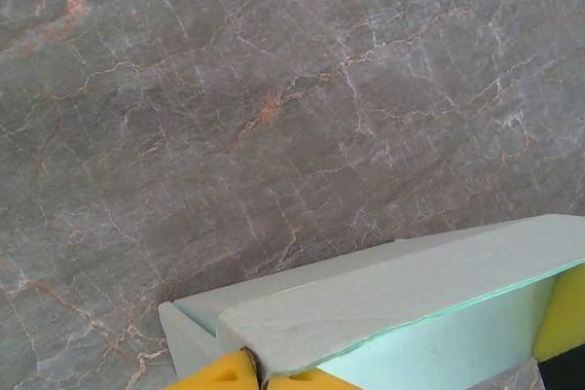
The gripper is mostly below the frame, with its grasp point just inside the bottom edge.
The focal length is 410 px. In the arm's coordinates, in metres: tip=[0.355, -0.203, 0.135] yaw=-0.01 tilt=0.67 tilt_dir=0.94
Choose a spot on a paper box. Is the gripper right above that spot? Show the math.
Paper box: pixel (395, 303)
Where the gripper would land: (174, 320)
Gap right in the image: about 0.032 m
Gap up in the image: about 0.016 m
Image right, in the arm's axes = (cos(yaw), sin(yaw)) = (cos(-0.01), sin(-0.01)) = (1.000, -0.010)
Image up, in the arm's axes = (-sin(yaw), cos(yaw)) = (0.010, 1.000)
Move = gap right * image right + gap up * image up = 0.032 * (1.000, -0.010) + 0.016 * (0.010, 1.000) = (0.032, 0.016) m
Target = tip + move = (0.355, -0.203) + (0.032, 0.016) = (0.387, -0.187) m
Distance to move = sqrt(0.032^2 + 0.016^2) = 0.036 m
Lined up (within 0.02 m)? 0.036 >= 0.02, so no
